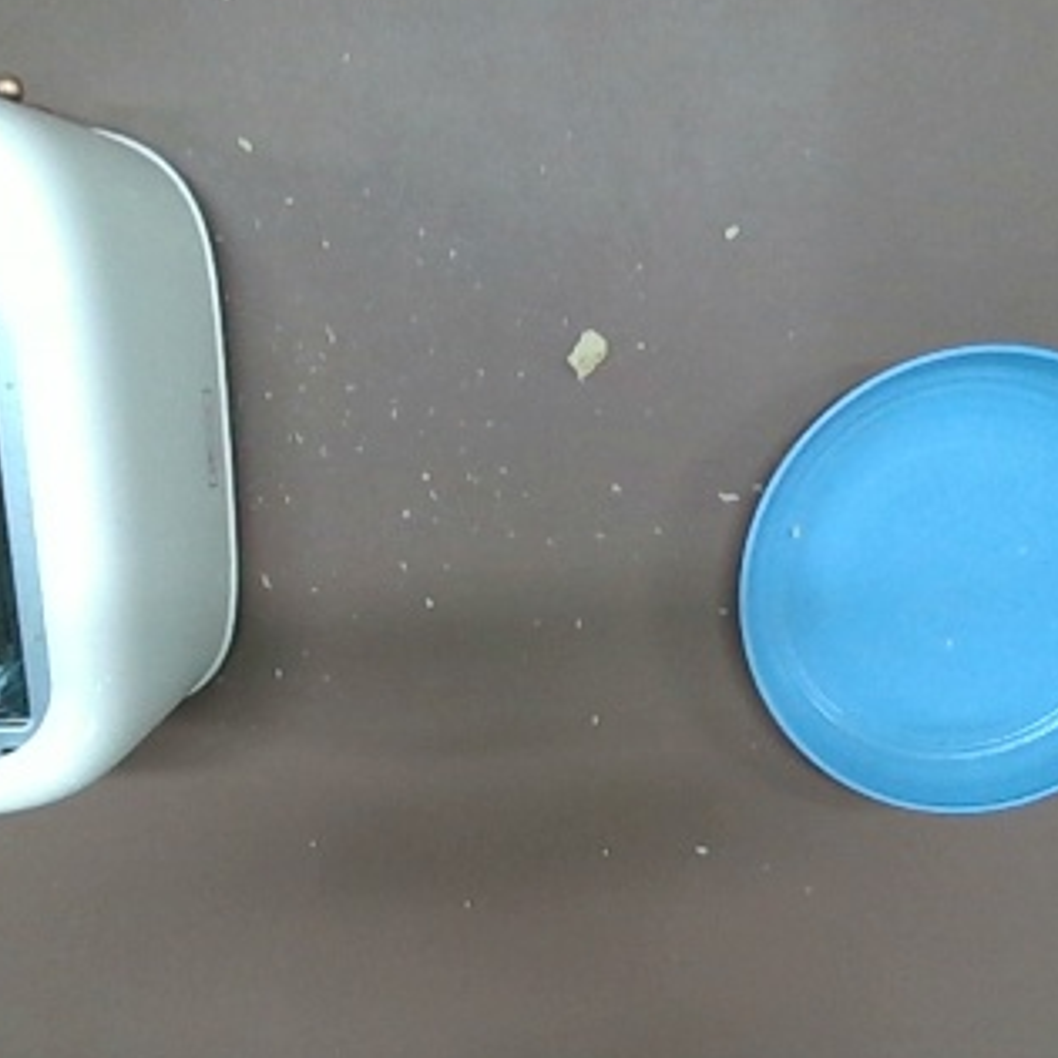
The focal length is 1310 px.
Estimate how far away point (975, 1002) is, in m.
0.617
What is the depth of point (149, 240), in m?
0.438
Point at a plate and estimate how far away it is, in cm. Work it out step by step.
Location: (979, 562)
Opposite edges: (975, 347), (975, 811)
Span in the image = 811 - 347 = 464 px
Real span ≈ 19.9 cm
Distance = focal length · real span / span in the image = 1310 · 19.9 / 464 = 56.2 cm
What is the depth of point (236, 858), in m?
0.593
